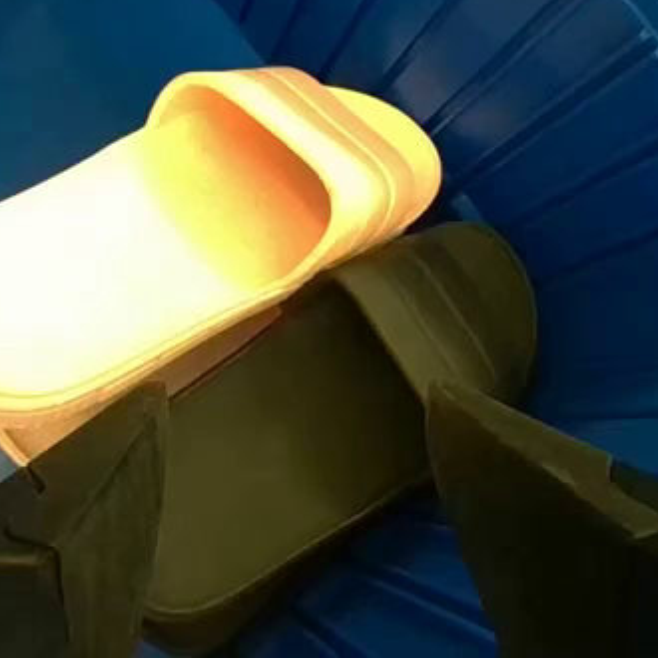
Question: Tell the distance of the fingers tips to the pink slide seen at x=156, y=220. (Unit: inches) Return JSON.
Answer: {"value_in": 6.2}

